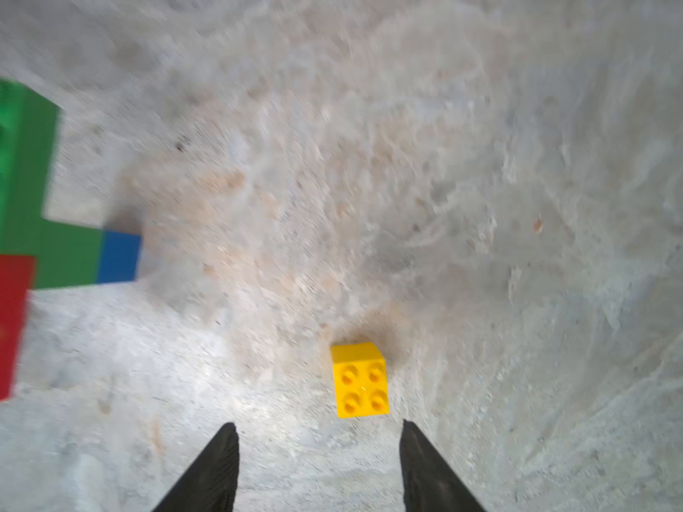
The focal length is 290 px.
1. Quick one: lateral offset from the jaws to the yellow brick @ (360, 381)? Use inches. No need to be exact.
Right 1 in.
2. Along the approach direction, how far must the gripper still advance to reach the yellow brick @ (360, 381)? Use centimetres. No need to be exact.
Around 7 cm.
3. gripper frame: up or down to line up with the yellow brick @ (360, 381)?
Down.
